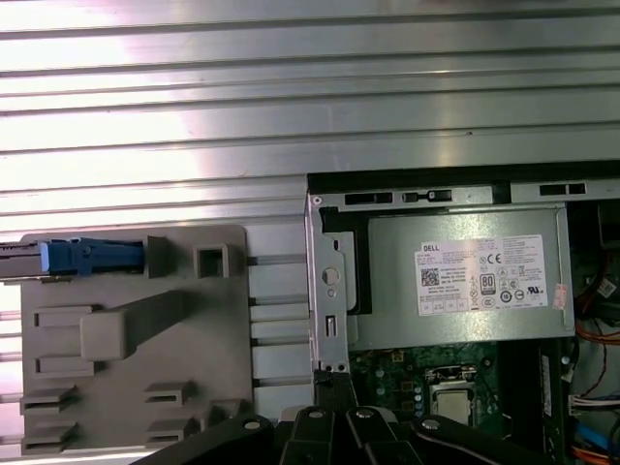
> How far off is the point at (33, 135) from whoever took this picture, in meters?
Approximately 0.379 meters.
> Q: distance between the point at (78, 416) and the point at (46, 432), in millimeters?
Approximately 27 millimeters.
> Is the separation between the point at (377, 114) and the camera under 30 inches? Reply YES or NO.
YES.
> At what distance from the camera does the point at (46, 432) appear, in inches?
Approximately 13.7 inches.
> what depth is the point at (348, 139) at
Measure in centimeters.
Approximately 38.5 centimeters.
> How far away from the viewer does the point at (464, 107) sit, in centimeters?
Approximately 38.9 centimeters.
